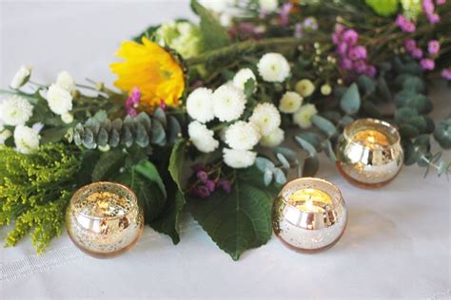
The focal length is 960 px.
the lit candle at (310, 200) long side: 40 millimetres
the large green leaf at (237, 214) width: 82 millimetres
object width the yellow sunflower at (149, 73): 81 millimetres
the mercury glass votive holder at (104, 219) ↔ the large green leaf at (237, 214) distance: 146 millimetres
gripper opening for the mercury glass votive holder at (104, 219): 72 millimetres
